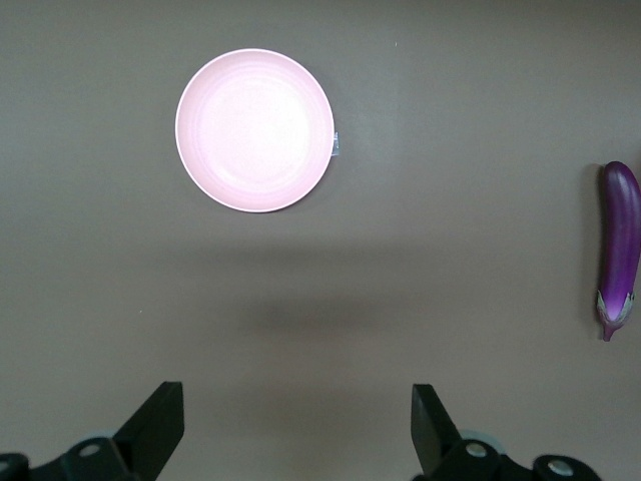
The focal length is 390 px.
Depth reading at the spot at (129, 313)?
0.543m
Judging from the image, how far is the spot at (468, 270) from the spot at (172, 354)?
0.435m
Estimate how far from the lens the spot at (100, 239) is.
0.526m
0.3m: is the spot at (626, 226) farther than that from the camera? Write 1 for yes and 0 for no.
1
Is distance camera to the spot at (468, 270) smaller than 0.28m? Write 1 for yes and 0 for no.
0
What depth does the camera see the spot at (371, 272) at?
0.538m
